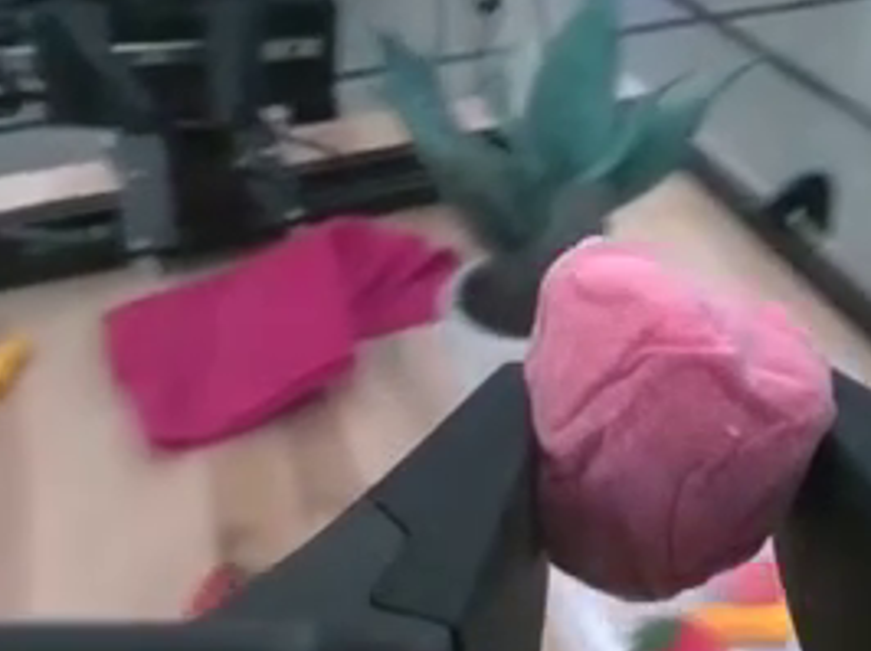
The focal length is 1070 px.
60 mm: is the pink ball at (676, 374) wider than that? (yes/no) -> No
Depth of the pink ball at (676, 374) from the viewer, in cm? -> 8.9
